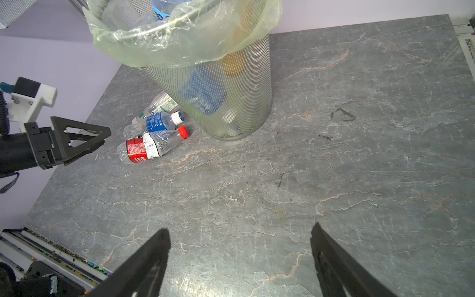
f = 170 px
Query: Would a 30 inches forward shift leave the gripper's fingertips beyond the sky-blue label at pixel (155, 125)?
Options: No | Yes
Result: Yes
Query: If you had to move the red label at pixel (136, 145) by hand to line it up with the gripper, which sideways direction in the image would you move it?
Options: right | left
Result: right
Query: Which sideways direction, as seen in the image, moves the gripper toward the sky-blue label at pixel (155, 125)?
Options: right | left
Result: left
